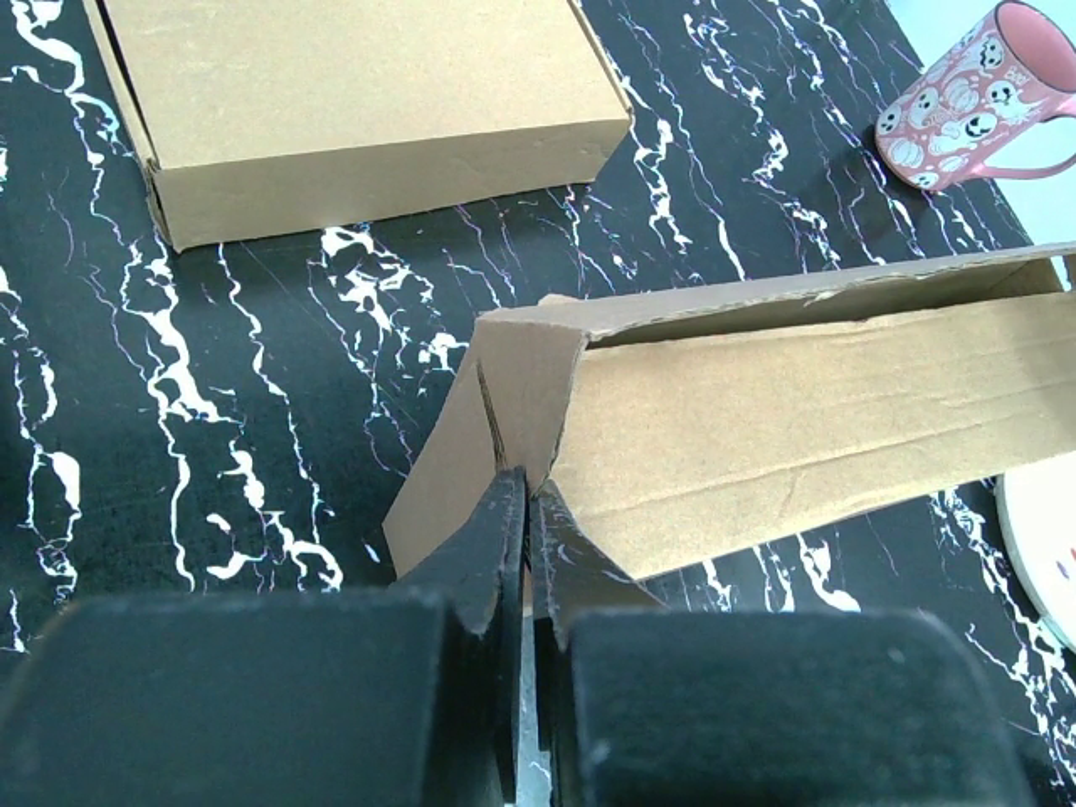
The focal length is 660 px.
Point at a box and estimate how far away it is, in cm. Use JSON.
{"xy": [293, 116], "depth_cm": 30.7}
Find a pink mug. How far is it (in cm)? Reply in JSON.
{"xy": [1006, 79], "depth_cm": 46.6}
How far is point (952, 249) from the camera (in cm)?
55.3
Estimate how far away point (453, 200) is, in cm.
38.9
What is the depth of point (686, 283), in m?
0.437
